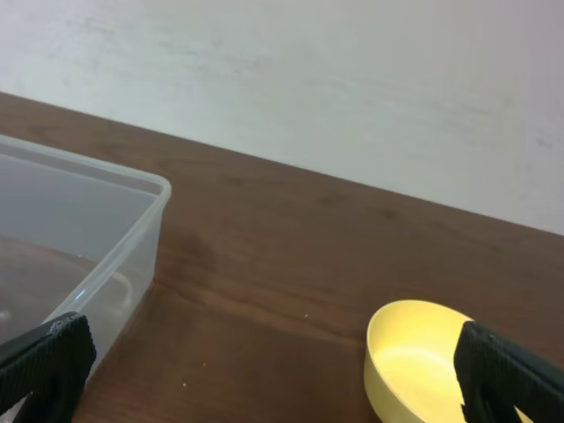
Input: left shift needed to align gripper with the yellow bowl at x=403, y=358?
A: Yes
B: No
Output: B
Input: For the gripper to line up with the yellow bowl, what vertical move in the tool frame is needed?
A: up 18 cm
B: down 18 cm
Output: B
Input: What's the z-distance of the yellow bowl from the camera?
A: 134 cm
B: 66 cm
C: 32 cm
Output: C
